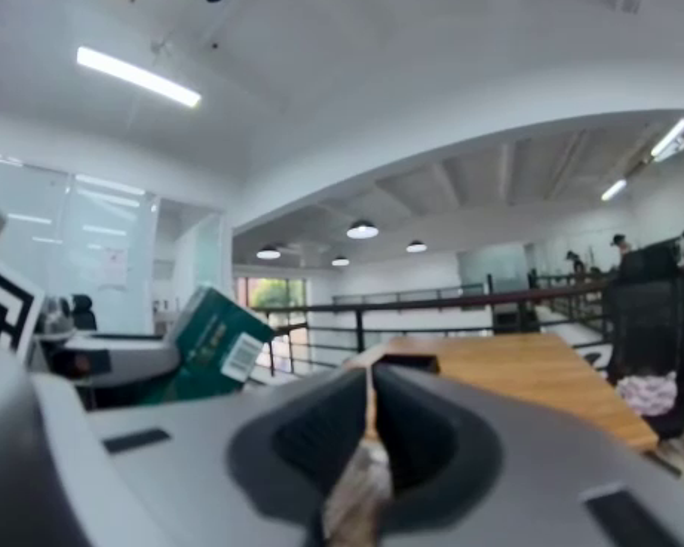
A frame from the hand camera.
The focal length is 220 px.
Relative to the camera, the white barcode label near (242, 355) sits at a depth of 0.22 meters.
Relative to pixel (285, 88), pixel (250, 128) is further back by 0.55 meters.
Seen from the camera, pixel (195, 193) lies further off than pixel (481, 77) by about 1.67 meters.
